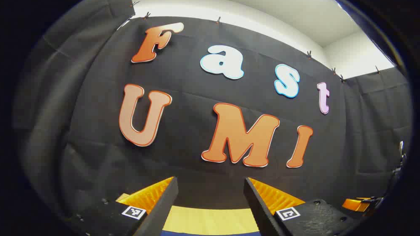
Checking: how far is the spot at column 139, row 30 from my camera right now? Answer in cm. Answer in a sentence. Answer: From the lens, the spot at column 139, row 30 is about 58.6 centimeters away.
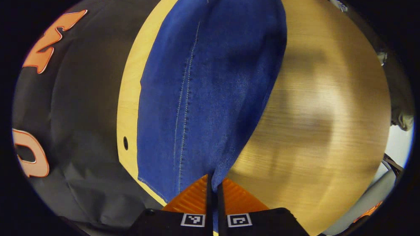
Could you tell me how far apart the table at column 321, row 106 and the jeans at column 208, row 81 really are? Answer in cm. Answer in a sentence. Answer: A straight line from the table at column 321, row 106 to the jeans at column 208, row 81 would be 12.5 centimeters long.
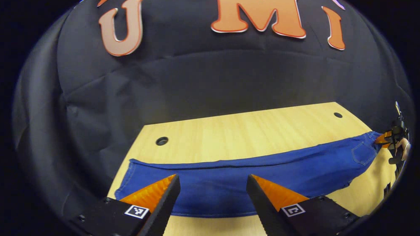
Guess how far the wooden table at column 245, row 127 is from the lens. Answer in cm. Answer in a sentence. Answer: The estimated depth of the wooden table at column 245, row 127 from the camera is 47.1 centimeters.
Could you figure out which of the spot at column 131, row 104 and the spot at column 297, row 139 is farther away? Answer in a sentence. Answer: Ranking the spot at column 131, row 104 and the spot at column 297, row 139 by depth, the farther comes out as the spot at column 131, row 104.
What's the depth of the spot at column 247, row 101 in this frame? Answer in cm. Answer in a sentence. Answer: From the look of it, the spot at column 247, row 101 is 50.8 centimeters from the camera.
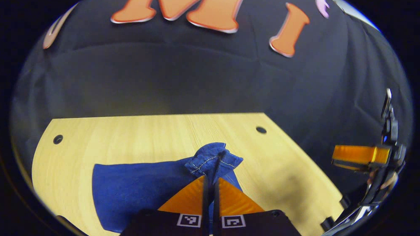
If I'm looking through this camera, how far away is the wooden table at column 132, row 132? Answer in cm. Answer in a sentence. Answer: The camera sees the wooden table at column 132, row 132 at a depth of 41.5 centimeters.
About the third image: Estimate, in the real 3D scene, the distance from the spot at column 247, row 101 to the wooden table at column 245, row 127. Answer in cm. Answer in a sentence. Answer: Measured point to point, the spot at column 247, row 101 and the wooden table at column 245, row 127 are 12.0 centimeters apart.
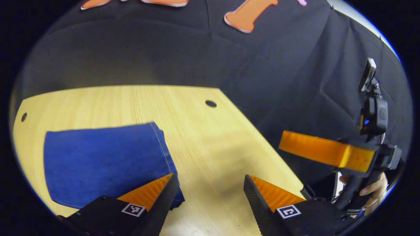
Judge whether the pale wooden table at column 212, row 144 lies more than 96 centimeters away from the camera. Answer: nope
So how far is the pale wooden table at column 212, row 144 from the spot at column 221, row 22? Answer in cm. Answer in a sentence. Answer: Going straight from the pale wooden table at column 212, row 144 to the spot at column 221, row 22 covers 49.3 centimeters.
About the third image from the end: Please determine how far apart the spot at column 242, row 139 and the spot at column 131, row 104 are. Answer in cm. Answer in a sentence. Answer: The direct distance between the spot at column 242, row 139 and the spot at column 131, row 104 works out to 47.8 centimeters.
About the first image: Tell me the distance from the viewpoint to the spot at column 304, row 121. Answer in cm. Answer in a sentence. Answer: Measured from the camera, the spot at column 304, row 121 is 57.6 centimeters away.
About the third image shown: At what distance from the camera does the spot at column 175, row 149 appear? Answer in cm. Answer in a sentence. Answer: Measured from the camera, the spot at column 175, row 149 is 42.4 centimeters away.
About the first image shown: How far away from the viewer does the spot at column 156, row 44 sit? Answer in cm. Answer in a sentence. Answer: The distance between the lens and the spot at column 156, row 44 is 58.5 centimeters.
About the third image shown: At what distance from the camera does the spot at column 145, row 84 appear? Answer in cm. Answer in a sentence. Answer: The camera's distance to the spot at column 145, row 84 comes out to 45.1 centimeters.
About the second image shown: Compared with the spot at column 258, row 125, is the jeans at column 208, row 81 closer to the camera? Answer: nope
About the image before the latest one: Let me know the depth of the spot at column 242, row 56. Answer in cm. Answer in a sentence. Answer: In camera coordinates, the spot at column 242, row 56 has a depth of 40.6 centimeters.
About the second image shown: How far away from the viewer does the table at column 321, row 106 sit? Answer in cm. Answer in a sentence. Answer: The table at column 321, row 106 appears at a camera distance of 8.6 centimeters.
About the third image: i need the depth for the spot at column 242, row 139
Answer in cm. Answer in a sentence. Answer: From where the picture was taken, the spot at column 242, row 139 is about 42.0 centimeters away.
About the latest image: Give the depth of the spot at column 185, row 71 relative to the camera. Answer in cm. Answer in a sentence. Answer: The depth at the spot at column 185, row 71 is 53.0 centimeters.
